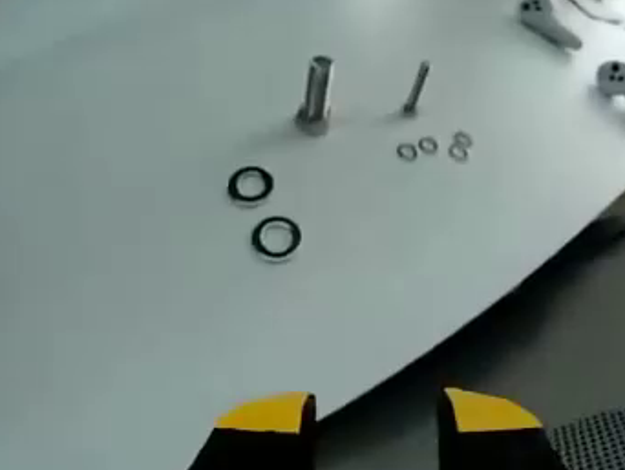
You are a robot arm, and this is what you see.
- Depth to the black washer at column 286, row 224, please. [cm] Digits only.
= 27.6
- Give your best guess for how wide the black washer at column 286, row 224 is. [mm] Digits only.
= 32
